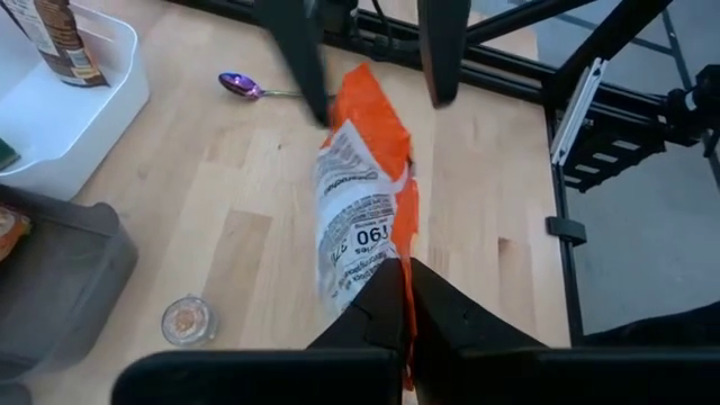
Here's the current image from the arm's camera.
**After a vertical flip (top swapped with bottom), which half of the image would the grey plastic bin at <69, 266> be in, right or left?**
left

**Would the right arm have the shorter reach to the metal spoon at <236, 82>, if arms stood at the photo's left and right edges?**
no

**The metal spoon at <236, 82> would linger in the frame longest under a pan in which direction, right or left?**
left

